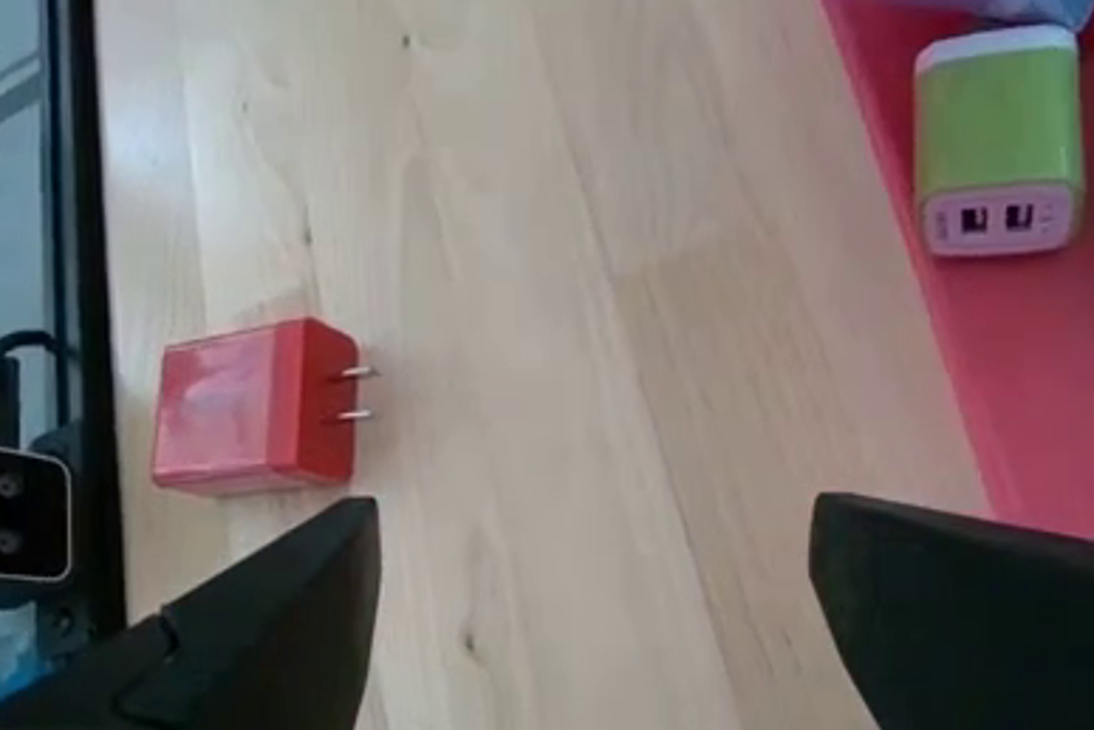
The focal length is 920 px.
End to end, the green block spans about 0.05 m.
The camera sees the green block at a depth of 0.19 m.
